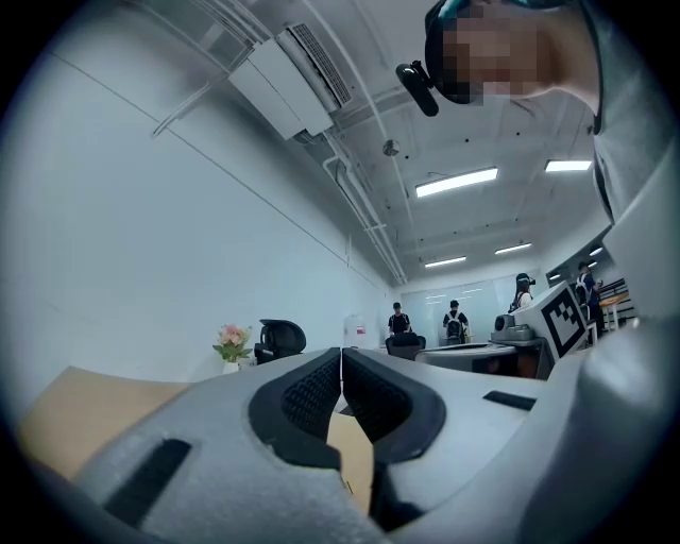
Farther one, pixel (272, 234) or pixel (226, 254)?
pixel (272, 234)
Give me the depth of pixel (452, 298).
15.6 feet
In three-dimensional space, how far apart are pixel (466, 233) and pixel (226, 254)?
19.2 feet
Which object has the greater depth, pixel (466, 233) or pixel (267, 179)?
pixel (466, 233)
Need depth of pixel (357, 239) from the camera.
10.9 feet
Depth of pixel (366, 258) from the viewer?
11.8 feet
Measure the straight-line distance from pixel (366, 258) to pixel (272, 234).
8.4 feet
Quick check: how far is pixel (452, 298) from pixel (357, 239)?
13.3 feet
